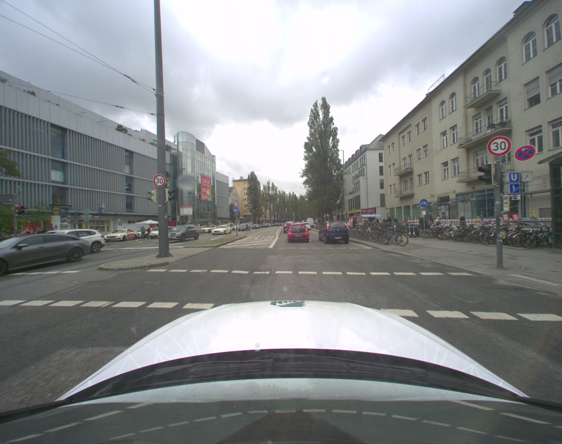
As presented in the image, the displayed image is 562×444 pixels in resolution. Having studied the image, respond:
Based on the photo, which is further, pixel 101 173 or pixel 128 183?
pixel 128 183

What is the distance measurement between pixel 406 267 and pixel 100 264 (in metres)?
12.0

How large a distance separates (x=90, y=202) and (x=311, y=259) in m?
45.2

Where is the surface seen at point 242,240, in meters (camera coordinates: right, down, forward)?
(-3.69, 1.73, 18.41)

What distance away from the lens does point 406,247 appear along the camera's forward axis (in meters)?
11.3

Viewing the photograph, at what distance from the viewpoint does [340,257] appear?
8963 mm

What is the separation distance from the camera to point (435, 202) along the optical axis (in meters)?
29.2

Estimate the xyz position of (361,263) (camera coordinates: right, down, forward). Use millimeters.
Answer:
(2727, 1520, 7489)

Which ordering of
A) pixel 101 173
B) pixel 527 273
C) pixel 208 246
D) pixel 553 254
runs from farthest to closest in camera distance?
pixel 101 173
pixel 208 246
pixel 553 254
pixel 527 273

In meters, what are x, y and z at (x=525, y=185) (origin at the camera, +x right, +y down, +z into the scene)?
(19.67, -2.86, 17.24)

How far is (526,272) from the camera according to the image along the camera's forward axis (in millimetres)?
5653

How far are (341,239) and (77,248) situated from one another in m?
14.1

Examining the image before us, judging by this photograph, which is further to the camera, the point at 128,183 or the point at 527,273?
the point at 128,183

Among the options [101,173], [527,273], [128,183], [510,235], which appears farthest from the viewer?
[128,183]

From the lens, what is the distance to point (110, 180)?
40.3 m

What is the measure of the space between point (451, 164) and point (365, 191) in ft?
88.7

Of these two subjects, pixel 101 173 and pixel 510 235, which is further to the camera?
pixel 101 173

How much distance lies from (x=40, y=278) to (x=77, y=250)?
3818mm

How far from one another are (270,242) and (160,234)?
18.9m

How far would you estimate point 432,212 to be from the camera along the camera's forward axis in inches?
1113

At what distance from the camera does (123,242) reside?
79.8 ft

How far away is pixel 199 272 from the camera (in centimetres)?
677

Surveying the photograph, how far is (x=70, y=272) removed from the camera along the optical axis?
7.71m
